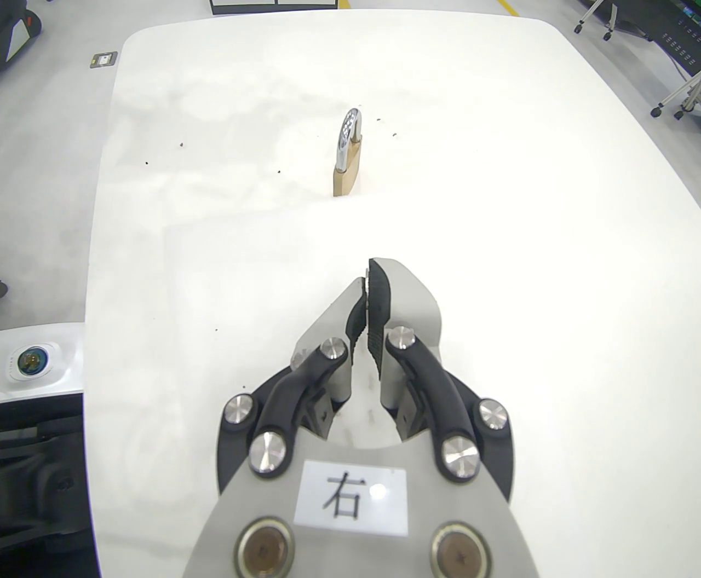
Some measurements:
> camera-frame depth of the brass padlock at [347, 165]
About 187 millimeters
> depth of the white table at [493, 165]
About 241 millimeters
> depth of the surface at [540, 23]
About 364 millimeters
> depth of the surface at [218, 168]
About 215 millimeters
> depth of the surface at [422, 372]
About 75 millimeters
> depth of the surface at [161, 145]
About 220 millimeters
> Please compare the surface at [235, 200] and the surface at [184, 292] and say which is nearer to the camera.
The surface at [184, 292]
